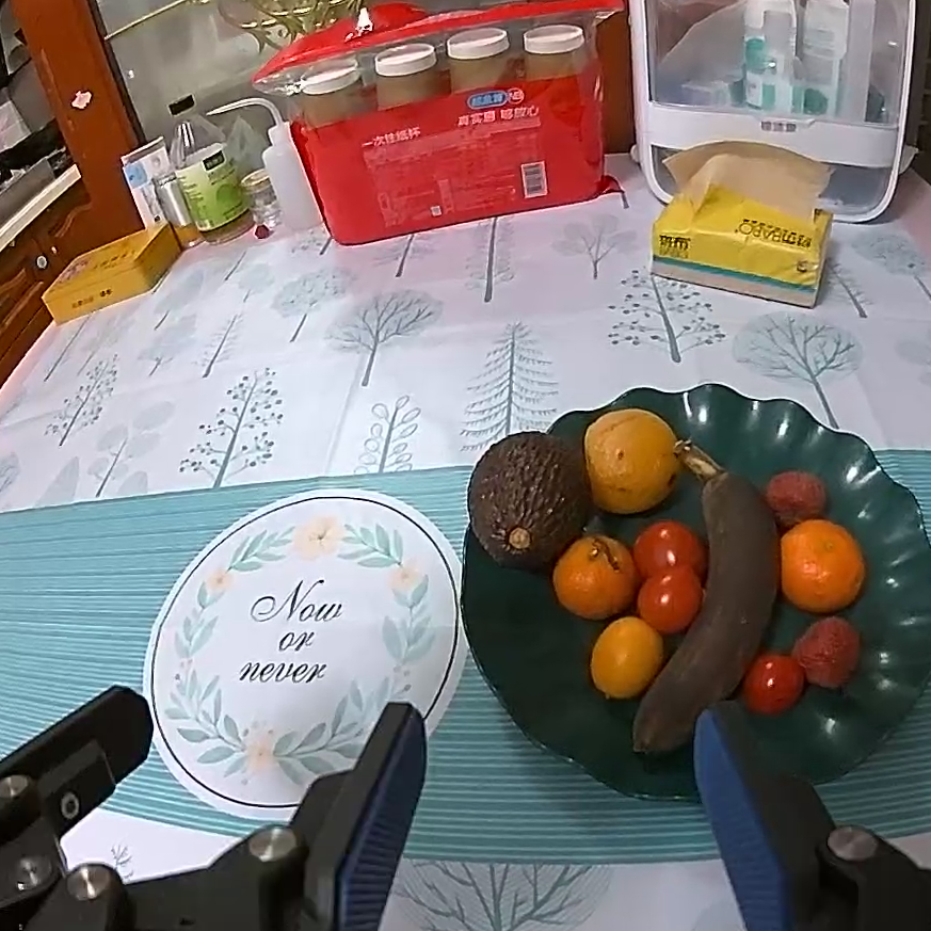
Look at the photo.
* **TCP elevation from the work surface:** 16 centimeters
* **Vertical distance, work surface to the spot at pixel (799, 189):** 8 centimeters
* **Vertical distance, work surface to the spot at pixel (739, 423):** 2 centimeters
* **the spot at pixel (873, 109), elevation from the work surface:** 12 centimeters
